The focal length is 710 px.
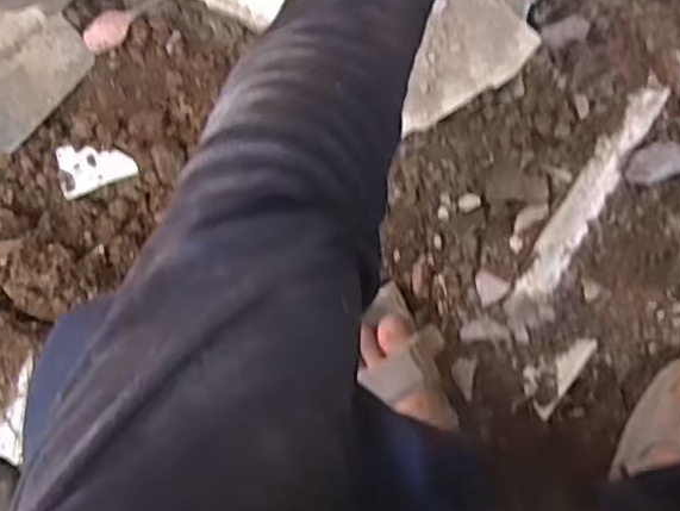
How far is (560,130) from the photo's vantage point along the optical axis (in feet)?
2.29

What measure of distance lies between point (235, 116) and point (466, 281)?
1.577ft

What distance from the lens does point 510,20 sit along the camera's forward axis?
621 mm

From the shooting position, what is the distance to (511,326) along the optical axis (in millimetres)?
721

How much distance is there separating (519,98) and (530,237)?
0.443 feet

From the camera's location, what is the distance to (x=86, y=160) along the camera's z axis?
741 mm

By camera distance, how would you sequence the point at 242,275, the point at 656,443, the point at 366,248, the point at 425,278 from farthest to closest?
the point at 425,278 → the point at 656,443 → the point at 366,248 → the point at 242,275

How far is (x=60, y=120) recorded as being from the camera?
29.26 inches

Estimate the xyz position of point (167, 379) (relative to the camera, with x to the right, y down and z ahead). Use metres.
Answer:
(-0.051, 0.036, 0.208)

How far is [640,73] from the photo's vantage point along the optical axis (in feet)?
2.25

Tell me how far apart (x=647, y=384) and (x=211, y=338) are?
58.9 centimetres

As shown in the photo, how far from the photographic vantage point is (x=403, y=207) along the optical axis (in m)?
0.74

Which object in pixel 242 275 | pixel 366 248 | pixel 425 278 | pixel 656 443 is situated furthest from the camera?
pixel 425 278

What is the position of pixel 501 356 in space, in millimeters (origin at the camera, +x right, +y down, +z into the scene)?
(156, 98, 715)

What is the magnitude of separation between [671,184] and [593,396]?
0.694 feet

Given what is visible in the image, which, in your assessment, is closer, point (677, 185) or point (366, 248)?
point (366, 248)

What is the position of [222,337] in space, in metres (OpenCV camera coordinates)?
(-0.037, 0.026, 0.222)

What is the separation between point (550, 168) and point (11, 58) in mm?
565

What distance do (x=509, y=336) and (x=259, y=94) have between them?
1.645ft

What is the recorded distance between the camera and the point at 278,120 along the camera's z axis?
278 mm

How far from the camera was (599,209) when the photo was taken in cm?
69.6

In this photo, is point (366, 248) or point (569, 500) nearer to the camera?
point (366, 248)

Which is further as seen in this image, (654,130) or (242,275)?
(654,130)
